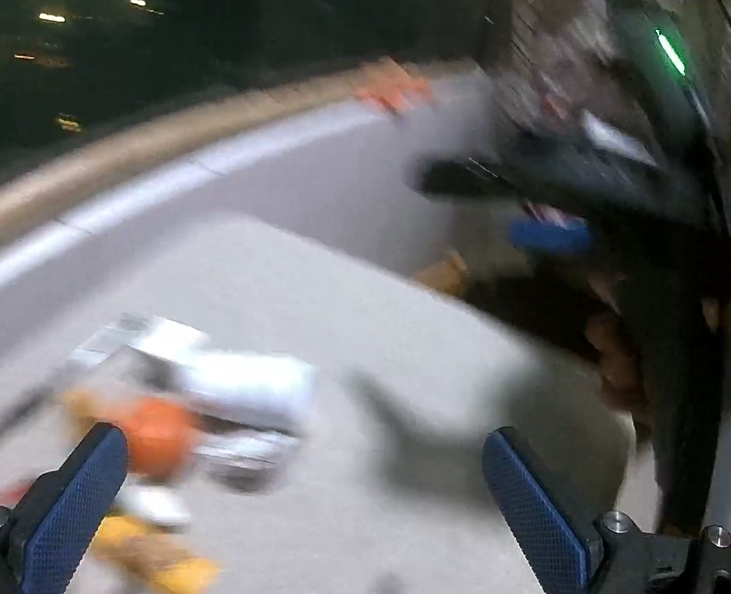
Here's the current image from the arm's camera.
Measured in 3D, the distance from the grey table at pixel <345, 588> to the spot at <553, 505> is 12.5 centimeters.
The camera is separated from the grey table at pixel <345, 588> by 15.7 centimeters.
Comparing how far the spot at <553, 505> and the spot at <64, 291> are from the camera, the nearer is the spot at <553, 505>.
